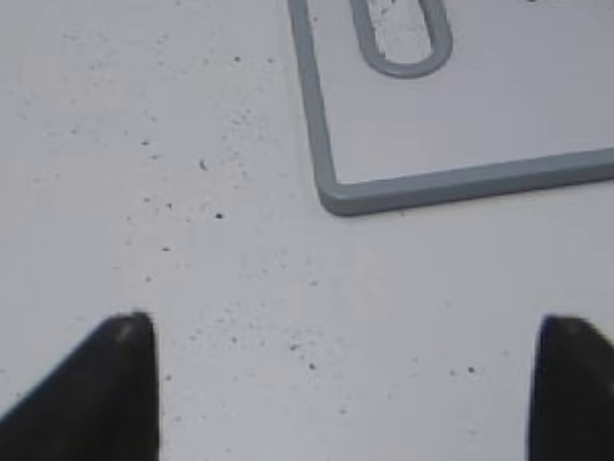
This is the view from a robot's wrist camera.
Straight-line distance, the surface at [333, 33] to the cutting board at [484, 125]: 0.081 m.
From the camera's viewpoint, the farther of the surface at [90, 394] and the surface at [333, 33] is the surface at [333, 33].
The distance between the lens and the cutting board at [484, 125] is 0.400 m.
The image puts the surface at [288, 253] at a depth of 0.380 m.
